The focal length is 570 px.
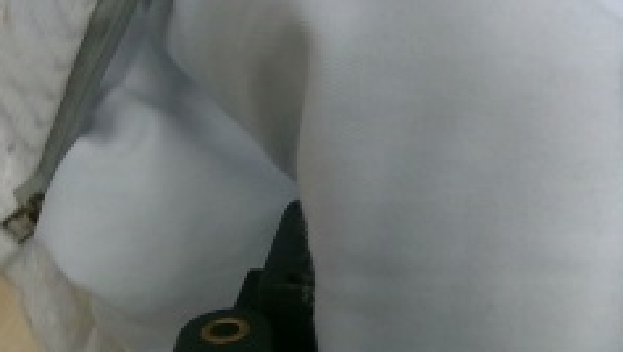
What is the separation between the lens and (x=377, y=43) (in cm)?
6.3

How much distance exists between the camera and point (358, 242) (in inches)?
2.51

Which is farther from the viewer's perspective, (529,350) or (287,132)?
(287,132)

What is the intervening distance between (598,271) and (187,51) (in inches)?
2.86

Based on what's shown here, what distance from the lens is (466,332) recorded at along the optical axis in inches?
2.27

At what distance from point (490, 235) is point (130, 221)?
92 millimetres

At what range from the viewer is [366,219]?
0.063m

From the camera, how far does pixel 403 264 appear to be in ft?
0.201

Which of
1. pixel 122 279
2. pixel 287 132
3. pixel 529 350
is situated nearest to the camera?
pixel 529 350

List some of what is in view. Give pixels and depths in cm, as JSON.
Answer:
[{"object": "white cloth", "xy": [474, 151], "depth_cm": 5.9}]

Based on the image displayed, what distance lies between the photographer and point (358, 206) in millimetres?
63

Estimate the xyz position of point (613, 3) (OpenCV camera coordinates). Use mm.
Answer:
(34, -19, 61)

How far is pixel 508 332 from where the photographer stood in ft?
0.184

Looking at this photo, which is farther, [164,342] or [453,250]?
[164,342]

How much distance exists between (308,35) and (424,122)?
0.057 ft

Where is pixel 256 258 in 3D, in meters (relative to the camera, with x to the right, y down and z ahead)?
(-0.012, 0.019, 0.133)

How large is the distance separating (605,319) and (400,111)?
3.1 centimetres

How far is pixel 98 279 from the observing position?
0.415ft
